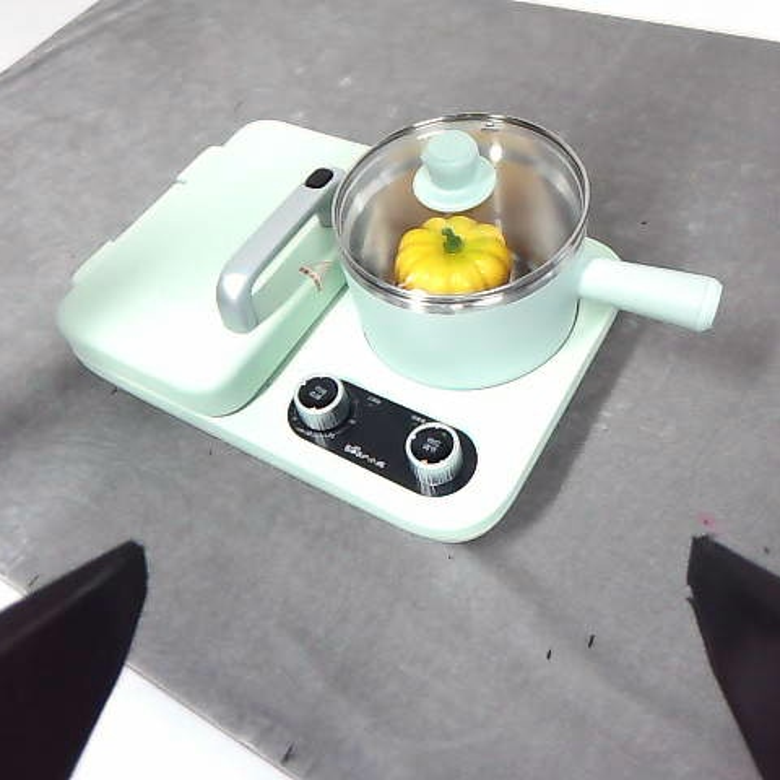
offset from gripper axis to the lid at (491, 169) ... Right: 4cm / up: 4cm
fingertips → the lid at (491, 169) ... 35cm
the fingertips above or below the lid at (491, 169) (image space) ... Below
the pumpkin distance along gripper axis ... 38cm
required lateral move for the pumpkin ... Right
